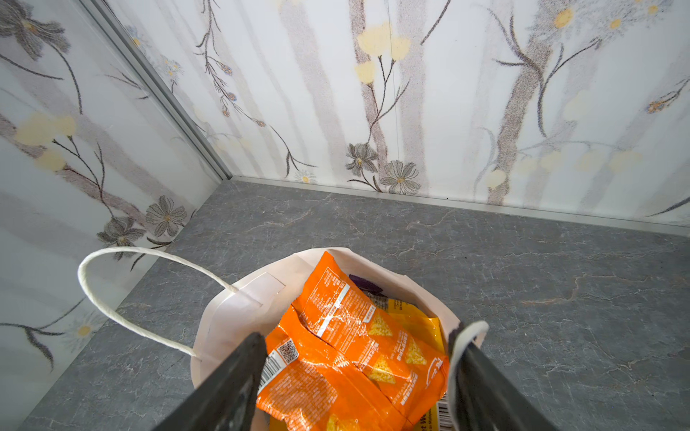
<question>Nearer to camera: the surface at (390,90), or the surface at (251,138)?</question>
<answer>the surface at (390,90)</answer>
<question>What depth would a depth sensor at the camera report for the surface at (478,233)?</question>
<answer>~49.7 cm</answer>
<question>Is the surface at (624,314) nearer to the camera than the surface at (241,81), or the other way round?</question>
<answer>the surface at (624,314)</answer>
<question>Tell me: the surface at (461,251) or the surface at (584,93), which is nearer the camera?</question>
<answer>the surface at (584,93)</answer>
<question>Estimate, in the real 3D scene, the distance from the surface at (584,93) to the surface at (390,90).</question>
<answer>~28.6 cm</answer>
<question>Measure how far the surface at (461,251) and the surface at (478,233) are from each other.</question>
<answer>~5.5 cm</answer>
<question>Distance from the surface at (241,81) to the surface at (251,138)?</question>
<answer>~15.0 cm</answer>
